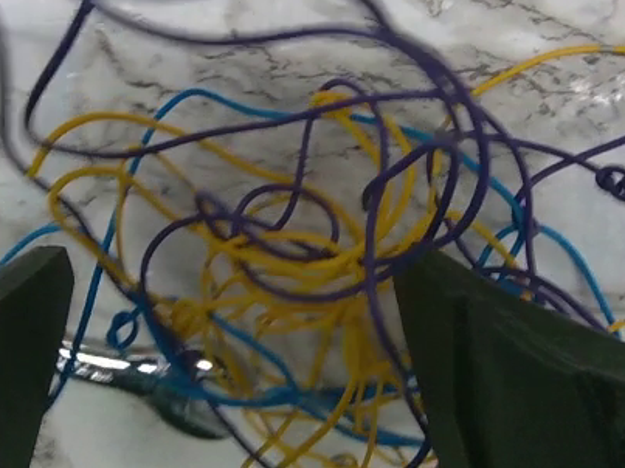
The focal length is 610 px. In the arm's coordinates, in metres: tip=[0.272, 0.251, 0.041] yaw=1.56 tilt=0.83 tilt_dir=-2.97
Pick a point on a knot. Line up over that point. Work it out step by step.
Knot: pixel (616, 180)
Spot straight below the gripper: (252, 244)
Error right in the image ~ 0.095 m
Error up in the image ~ 0.018 m
Image right, in the arm's axes = (cos(yaw), sin(yaw)) = (cos(1.56), sin(1.56)) = (0.011, 1.000)
Image up, in the arm's axes = (-sin(yaw), cos(yaw)) = (-1.000, 0.011)
Move = error right * image right + error up * image up = 0.095 * (0.011, 1.000) + 0.018 * (-1.000, 0.011) = (-0.017, 0.095) m
Goal = tip + move = (0.272, 0.251) + (-0.017, 0.095) = (0.255, 0.346) m
Length of the move = sqrt((-0.017)**2 + 0.095**2) = 0.097 m
Lined up before moving (within 0.02 m)? 0.097 >= 0.02, so no
